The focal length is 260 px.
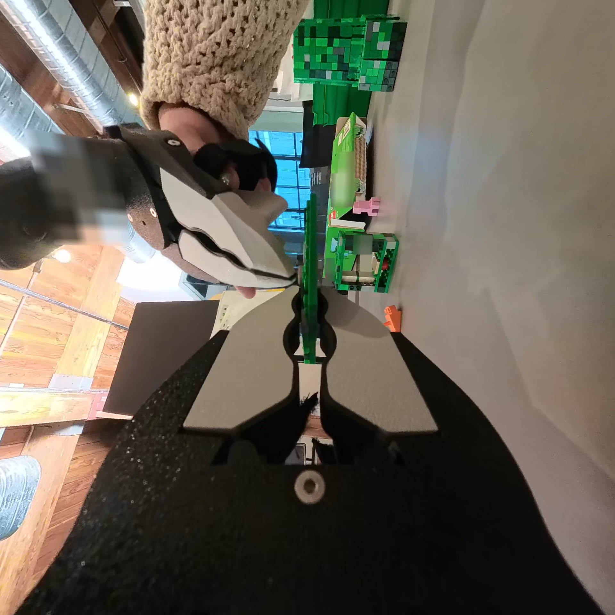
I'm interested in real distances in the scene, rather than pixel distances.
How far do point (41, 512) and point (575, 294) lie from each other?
146.48 inches

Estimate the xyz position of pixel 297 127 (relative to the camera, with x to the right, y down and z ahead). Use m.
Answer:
(-0.156, -2.777, 3.990)

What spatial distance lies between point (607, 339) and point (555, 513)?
61mm

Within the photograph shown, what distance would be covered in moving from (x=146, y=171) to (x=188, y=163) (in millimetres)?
36

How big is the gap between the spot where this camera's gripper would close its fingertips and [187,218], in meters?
0.085

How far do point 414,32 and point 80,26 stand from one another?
301.2 centimetres

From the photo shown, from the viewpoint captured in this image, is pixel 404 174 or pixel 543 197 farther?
pixel 404 174

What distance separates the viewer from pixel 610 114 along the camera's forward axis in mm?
78

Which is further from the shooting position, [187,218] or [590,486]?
[187,218]

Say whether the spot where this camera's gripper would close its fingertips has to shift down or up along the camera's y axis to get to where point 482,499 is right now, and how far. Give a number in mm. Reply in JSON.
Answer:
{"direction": "down", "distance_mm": 47}

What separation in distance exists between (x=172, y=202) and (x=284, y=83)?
58.9 centimetres

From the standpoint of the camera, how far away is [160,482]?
0.053 m

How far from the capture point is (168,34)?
176mm

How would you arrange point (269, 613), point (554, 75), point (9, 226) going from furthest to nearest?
1. point (9, 226)
2. point (554, 75)
3. point (269, 613)

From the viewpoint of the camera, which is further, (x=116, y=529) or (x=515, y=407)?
(x=515, y=407)

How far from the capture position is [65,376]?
2621mm

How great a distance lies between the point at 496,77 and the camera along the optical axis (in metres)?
0.136

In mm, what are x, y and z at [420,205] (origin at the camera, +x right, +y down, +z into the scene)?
(101, -91, 230)

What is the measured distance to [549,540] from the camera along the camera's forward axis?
46mm

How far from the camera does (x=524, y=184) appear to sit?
0.362 feet

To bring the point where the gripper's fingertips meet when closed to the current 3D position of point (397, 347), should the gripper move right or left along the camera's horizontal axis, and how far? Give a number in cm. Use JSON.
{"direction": "right", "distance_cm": 3.1}

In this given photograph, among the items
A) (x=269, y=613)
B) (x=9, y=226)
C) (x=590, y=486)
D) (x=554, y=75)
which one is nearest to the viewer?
(x=269, y=613)

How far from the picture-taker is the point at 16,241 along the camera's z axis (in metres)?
0.138

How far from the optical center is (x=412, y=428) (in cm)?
6.4

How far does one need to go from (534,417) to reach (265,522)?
0.347 feet

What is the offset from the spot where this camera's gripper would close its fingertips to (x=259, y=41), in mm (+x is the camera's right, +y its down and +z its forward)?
(-35, -181, 41)

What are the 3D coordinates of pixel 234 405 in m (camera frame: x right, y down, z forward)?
(-0.019, 0.026, 0.069)
